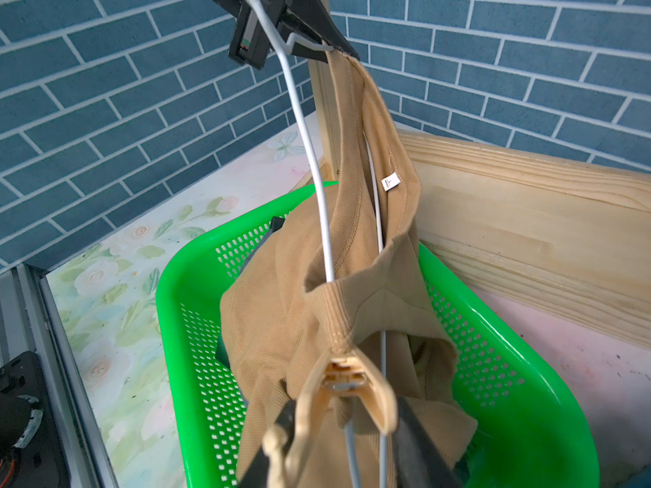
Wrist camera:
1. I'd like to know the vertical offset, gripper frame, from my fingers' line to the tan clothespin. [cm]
0.6 cm up
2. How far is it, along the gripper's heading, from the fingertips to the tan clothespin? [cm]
0.6 cm
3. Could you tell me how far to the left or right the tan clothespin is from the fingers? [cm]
0.3 cm left
